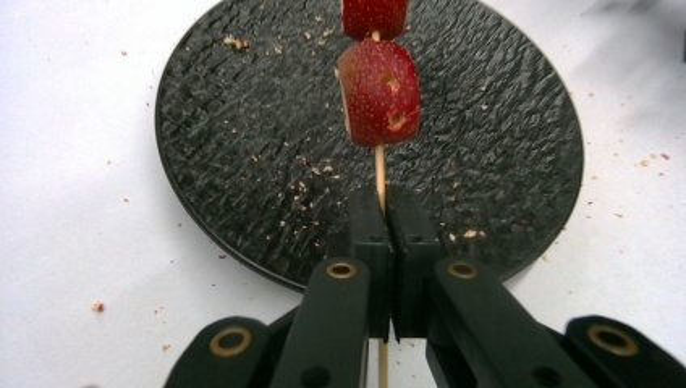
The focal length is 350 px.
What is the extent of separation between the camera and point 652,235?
179 mm

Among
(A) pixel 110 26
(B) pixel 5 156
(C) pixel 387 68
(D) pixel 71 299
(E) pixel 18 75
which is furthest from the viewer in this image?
(A) pixel 110 26

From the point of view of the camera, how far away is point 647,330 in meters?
0.156

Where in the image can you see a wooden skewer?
[381,173]

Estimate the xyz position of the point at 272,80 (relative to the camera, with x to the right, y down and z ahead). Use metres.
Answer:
(-0.038, -0.061, 0.188)

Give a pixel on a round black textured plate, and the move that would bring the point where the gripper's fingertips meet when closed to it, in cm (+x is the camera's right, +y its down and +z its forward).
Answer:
(243, 146), offset (-5.6, -3.0, 5.1)

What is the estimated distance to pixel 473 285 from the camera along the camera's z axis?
0.209 ft

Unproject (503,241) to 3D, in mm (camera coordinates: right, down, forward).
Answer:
(68, 20, 148)

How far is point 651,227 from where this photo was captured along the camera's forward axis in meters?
0.181

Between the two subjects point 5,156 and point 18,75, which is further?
point 18,75

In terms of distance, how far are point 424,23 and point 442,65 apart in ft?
0.109

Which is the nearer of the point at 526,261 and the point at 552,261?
the point at 526,261

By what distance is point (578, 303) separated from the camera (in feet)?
0.520

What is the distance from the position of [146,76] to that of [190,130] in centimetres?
6.6

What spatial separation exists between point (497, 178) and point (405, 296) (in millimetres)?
116

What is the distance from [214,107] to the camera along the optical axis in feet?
0.557

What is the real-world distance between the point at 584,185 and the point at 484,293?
168 millimetres

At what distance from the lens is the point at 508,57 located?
204 millimetres

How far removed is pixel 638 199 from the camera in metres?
0.188
